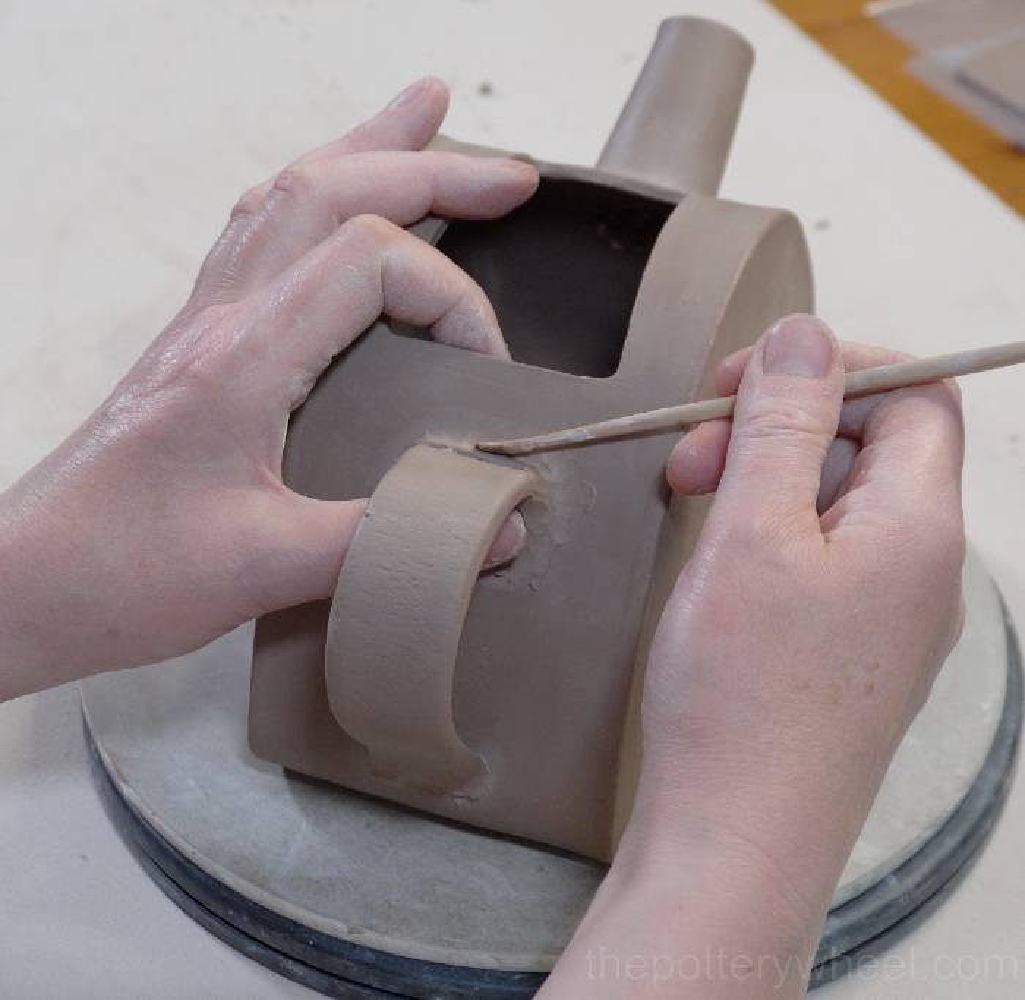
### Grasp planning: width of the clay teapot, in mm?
102

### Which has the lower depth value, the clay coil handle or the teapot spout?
clay coil handle

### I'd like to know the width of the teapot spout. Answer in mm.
34

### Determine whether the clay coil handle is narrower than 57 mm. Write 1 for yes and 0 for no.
1

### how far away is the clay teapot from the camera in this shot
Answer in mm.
502

